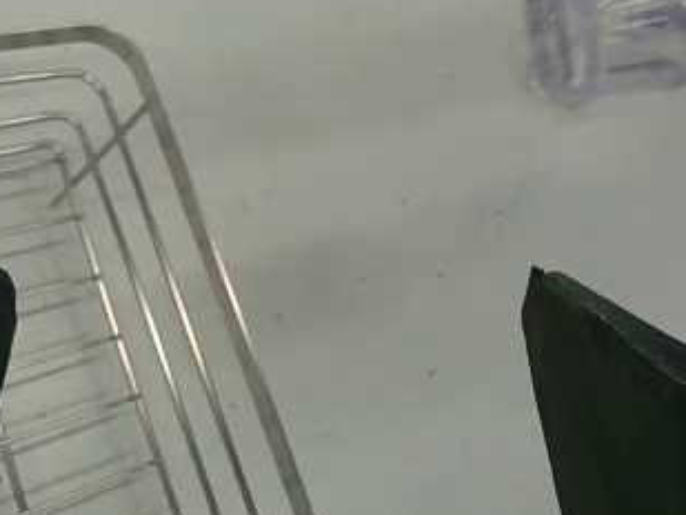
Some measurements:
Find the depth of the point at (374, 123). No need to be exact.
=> 55 centimeters
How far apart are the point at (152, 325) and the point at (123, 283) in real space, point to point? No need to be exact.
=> 3 centimeters
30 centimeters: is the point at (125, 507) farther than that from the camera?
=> yes
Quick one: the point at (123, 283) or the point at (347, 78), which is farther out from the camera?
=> the point at (347, 78)
